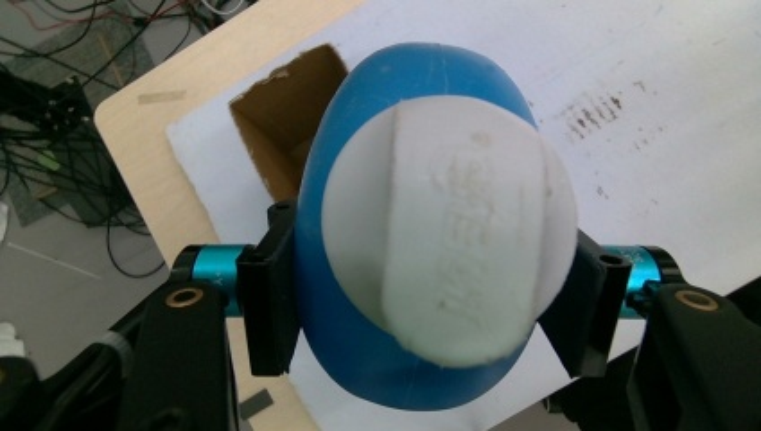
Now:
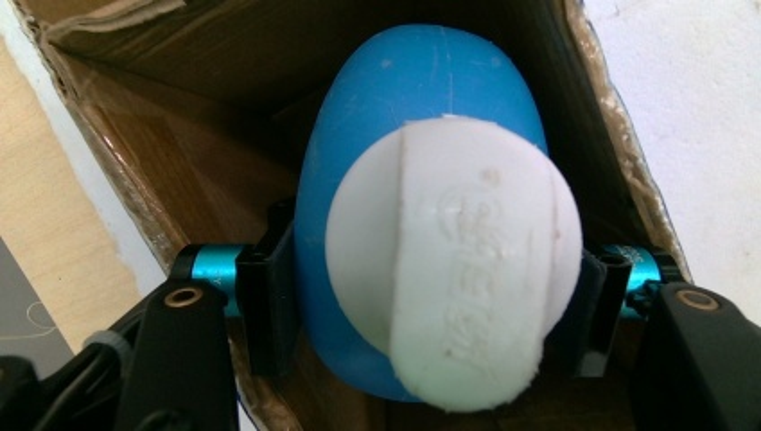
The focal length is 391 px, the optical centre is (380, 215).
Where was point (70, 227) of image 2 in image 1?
hidden
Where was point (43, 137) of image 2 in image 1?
[206, 233]
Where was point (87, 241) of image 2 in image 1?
hidden
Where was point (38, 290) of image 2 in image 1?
hidden
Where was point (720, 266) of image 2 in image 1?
hidden
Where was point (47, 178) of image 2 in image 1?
hidden
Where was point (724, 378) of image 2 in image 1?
on the gripper
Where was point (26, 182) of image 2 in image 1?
hidden
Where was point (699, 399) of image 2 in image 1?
on the gripper
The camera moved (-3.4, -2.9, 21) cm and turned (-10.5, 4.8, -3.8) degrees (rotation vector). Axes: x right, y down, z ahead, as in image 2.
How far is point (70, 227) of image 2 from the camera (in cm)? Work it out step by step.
Match in image 1: hidden, so can't triangulate
Depth ~ 26.8 cm
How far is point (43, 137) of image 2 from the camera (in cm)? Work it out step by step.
Match in image 1: (206, 233)
Lens distortion: small
With the camera's turn undone = (206, 233) rotated by (10.5, -4.8, 3.8) degrees = (164, 147)
Shift in x = 164 - 43 = 121 px
Pixels from centre = 164 - 380 = -216 px
Depth = (focal length * move right - pixels from centre * move ahead) / shift = (391 * (-3.4) - (-216) * 21) / 121 = (-1329.4 - (-4536)) / 121 = 3206.6 / 121 = 26.5 cm
